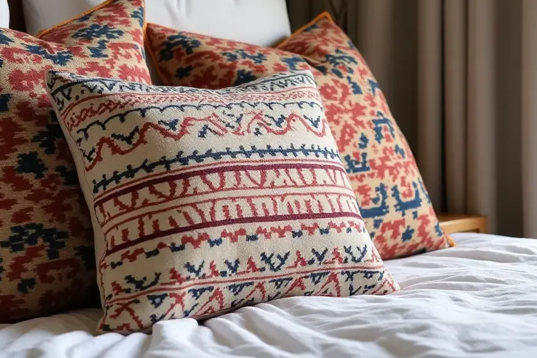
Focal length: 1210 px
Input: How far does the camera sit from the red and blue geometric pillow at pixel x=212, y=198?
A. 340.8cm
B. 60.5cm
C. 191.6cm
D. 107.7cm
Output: C. 191.6cm
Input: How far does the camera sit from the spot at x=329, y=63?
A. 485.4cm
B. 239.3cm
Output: B. 239.3cm
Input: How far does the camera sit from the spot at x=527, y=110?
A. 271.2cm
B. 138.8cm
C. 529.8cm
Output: A. 271.2cm
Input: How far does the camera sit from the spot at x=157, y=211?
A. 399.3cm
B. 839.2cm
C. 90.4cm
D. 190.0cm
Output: D. 190.0cm
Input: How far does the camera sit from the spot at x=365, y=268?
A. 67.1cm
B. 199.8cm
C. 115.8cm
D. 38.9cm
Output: B. 199.8cm
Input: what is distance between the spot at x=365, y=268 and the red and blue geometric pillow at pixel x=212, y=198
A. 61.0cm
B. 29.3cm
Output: B. 29.3cm
